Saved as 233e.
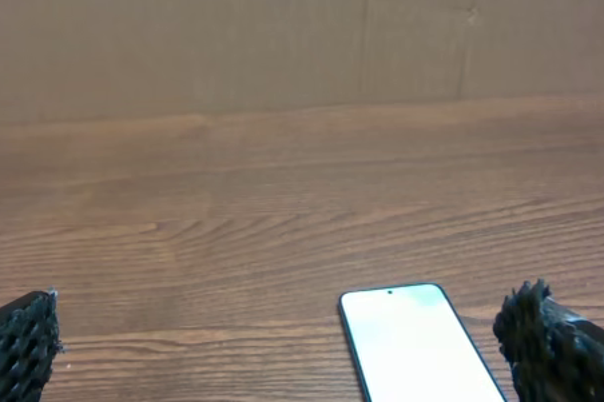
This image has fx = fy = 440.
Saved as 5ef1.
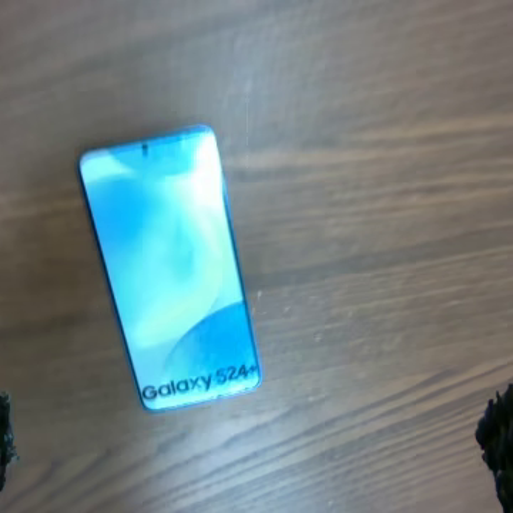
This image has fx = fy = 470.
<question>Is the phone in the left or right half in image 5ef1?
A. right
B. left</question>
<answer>B. left</answer>
